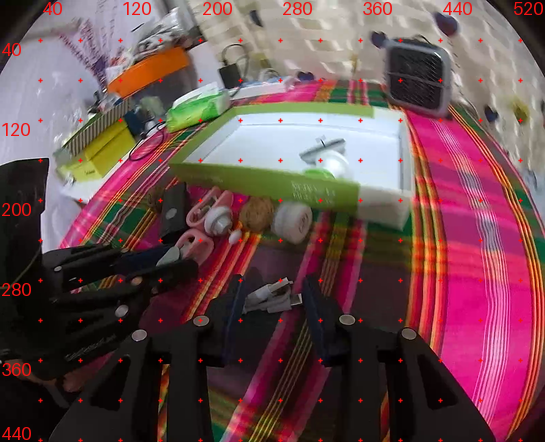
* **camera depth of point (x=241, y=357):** 109 millimeters.
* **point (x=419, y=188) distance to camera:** 155 millimeters.
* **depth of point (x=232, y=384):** 98 millimeters.
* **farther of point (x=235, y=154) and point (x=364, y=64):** Point (x=364, y=64).
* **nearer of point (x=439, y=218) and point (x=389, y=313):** Point (x=389, y=313).
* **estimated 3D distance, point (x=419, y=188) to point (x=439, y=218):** 38 millimeters.
